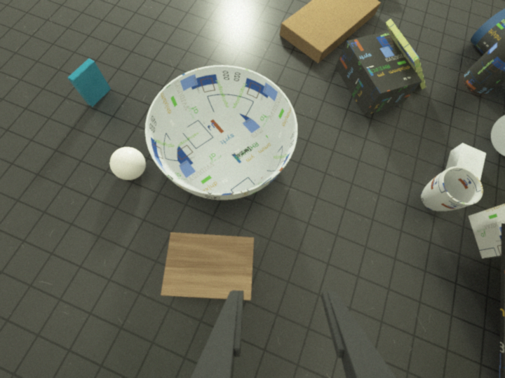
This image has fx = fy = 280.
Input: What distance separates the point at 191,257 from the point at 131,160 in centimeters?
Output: 14.7
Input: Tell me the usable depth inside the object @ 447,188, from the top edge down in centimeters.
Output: 5.2
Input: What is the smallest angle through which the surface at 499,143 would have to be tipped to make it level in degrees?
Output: 90
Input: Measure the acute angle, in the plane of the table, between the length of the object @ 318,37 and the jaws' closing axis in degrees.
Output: 47
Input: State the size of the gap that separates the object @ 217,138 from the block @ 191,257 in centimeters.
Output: 4.1
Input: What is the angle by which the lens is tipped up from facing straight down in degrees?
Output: 21
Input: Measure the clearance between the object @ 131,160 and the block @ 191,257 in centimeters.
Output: 9.7
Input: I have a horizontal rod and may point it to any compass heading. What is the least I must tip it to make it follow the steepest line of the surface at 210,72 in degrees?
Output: 85
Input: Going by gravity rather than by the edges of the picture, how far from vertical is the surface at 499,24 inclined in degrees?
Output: 44
